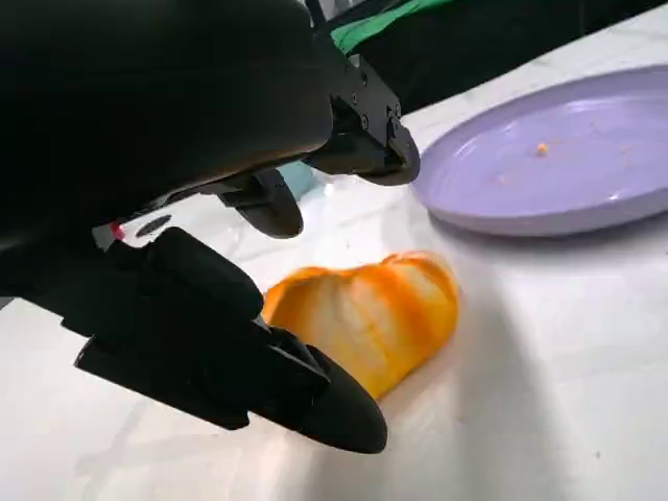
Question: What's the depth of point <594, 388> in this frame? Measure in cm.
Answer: 14.1 centimetres

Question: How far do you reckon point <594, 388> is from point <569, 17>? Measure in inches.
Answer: 31.8 inches

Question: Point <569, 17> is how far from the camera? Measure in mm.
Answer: 719 millimetres

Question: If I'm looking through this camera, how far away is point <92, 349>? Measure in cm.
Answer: 7.9 centimetres

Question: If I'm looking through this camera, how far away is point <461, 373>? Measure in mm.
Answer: 170 millimetres

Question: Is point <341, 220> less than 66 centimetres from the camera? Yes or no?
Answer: Yes

